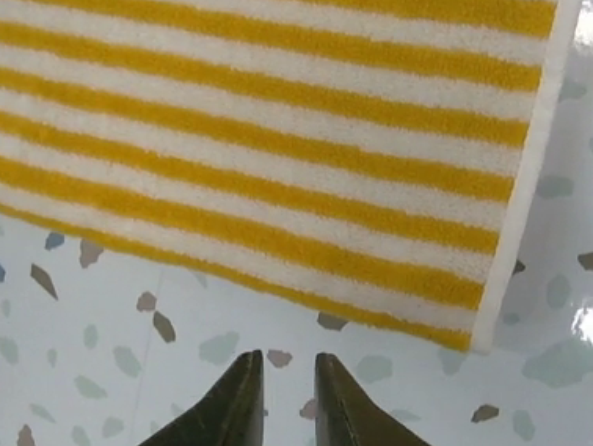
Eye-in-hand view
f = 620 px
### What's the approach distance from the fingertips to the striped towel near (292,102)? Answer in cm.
10.4 centimeters

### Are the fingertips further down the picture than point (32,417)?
no

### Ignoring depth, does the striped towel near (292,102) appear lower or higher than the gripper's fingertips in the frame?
higher

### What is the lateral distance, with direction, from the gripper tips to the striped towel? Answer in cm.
right by 0.1 centimeters

